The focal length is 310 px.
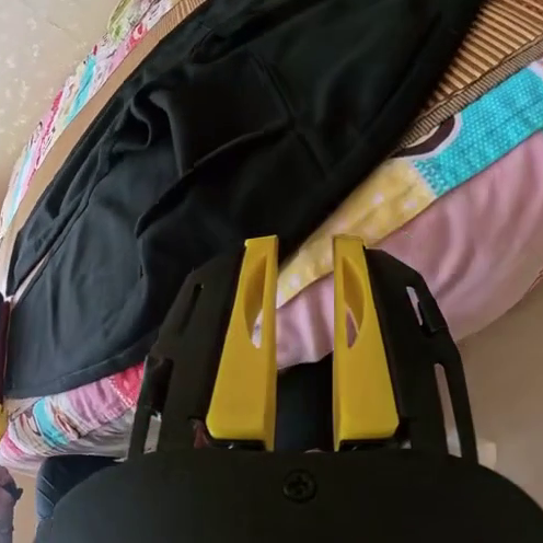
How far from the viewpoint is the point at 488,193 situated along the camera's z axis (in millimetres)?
136

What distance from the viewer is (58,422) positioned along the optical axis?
33.5 cm

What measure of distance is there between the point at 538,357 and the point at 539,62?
2.015 feet

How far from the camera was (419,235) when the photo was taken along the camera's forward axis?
0.15 m

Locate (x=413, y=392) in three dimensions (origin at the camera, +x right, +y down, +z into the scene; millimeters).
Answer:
(33, 29, 65)

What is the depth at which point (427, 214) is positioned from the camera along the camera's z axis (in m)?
0.15

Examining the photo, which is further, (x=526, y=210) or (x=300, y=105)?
(x=300, y=105)

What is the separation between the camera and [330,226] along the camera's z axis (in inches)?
6.92

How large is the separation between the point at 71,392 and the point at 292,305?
0.30m

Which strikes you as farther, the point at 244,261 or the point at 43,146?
the point at 43,146

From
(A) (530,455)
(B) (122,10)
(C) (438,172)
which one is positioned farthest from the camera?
(B) (122,10)

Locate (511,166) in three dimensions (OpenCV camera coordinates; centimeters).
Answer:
(12.9, -5.5, 12.8)

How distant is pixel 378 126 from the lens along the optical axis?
0.514 feet

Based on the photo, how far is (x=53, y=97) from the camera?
1227 millimetres

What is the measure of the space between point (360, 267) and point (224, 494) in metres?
0.08

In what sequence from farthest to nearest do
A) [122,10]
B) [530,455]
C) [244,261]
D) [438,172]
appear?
1. [122,10]
2. [530,455]
3. [438,172]
4. [244,261]

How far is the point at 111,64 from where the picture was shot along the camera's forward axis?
2.675 ft

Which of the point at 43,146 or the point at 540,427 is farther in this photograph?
the point at 43,146

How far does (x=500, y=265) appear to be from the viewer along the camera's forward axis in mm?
169

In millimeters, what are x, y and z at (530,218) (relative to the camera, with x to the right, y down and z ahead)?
(151, -29, 139)

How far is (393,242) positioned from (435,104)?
0.09 meters

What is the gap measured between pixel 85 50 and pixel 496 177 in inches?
67.54

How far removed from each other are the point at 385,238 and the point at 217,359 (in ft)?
0.39
